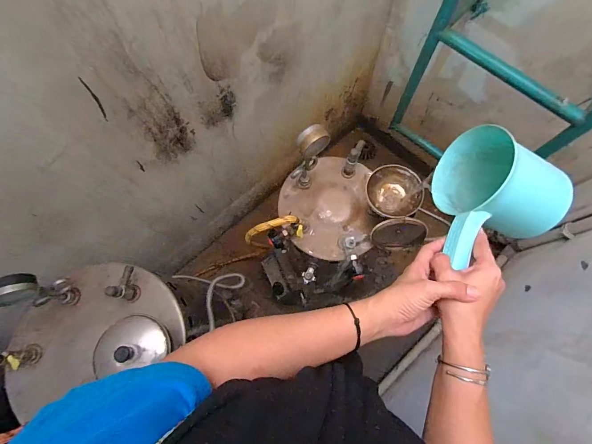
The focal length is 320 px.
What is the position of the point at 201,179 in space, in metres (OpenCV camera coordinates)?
(-0.290, -0.130, 0.991)

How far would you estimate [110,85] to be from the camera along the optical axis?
1.774ft

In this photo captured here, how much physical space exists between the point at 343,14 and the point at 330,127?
0.531 m

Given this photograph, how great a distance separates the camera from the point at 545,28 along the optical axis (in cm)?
73.9

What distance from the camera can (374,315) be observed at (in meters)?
0.361

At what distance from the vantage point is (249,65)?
734 mm

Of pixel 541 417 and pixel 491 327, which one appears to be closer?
pixel 541 417

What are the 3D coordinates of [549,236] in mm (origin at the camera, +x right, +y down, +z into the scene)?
(825, 47, 1048)

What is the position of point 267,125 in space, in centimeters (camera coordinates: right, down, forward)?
(-9.0, -30.2, 100.4)

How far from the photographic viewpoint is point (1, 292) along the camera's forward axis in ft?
1.600

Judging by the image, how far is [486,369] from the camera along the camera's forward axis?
1.160ft

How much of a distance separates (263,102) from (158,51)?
358 mm

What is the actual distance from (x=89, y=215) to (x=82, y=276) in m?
0.149

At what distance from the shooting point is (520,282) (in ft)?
3.202

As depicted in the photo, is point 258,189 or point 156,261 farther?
point 258,189

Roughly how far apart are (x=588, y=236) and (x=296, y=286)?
2.869 feet

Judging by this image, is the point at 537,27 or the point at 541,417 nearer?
the point at 541,417

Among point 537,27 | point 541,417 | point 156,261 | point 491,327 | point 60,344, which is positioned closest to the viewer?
point 541,417

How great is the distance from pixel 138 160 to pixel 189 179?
21.4 centimetres

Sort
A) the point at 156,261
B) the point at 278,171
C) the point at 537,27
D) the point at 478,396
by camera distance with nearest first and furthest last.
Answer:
the point at 478,396 < the point at 537,27 < the point at 156,261 < the point at 278,171

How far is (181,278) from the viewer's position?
1010 millimetres

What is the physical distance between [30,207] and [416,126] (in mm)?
1209

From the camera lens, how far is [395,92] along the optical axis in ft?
4.091
